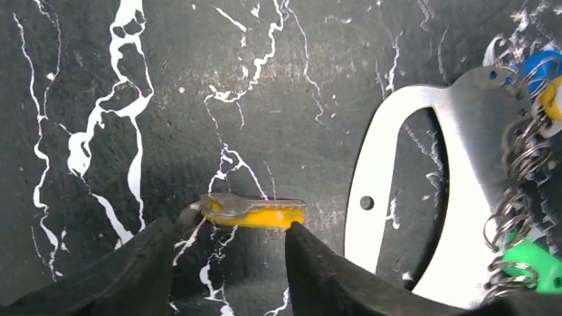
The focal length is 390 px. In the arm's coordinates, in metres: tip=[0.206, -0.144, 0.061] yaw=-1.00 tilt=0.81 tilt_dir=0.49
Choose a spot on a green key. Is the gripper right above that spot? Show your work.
Green key: at (527, 253)
Going straight down, the gripper lands at: (221, 214)
Error right in the picture ≈ 0.165 m
Error up in the picture ≈ -0.024 m
Picture right, in the arm's axes = (cos(yaw), sin(yaw)) = (cos(-1.00), sin(-1.00)) = (0.540, -0.841)
Picture up, in the arm's axes = (-sin(yaw), cos(yaw)) = (0.841, 0.540)
Move = error right × picture right + error up × picture up = 0.165 × (0.540, -0.841) + (-0.024) × (0.841, 0.540) = (0.069, -0.152) m
Goal = tip + move = (0.206, -0.144) + (0.069, -0.152) = (0.275, -0.296) m
Distance to move = √(0.069² + (-0.152)²) = 0.167 m
Lined up (within 0.02 m)? 0.167 ≥ 0.02, so no
